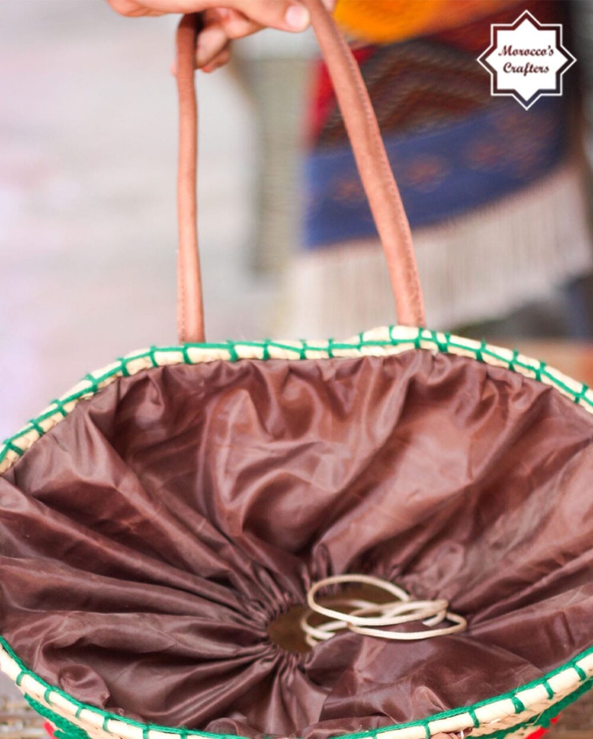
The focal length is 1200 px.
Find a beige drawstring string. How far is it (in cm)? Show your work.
Position in the image: (380, 611)
Edge pixels: (308, 610), (464, 618)
Size in pixels = √((464 − 308)² + (618 − 610)²) = 156 px
True size ≈ 10.0 cm
Distance = focal length × true size ÷ size in pixels = 1200 × 10.0 ÷ 156 = 76.9 cm
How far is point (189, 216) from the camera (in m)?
0.744
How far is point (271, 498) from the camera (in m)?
0.785
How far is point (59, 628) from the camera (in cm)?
66.8
